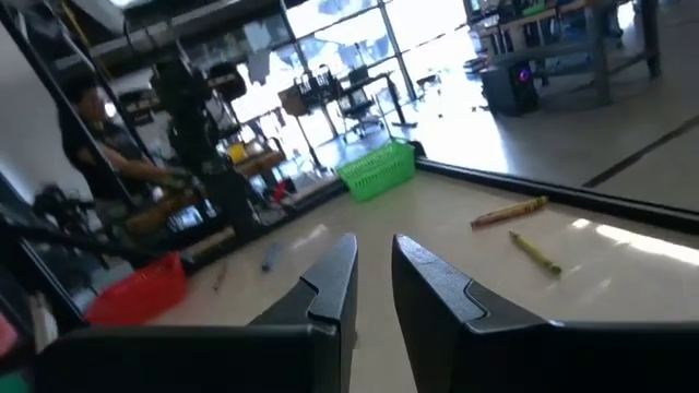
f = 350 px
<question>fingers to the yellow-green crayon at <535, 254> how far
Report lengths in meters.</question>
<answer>about 0.316 m</answer>
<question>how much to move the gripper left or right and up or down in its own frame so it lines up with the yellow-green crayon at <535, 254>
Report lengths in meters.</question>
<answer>right by 0.183 m and down by 0.129 m</answer>
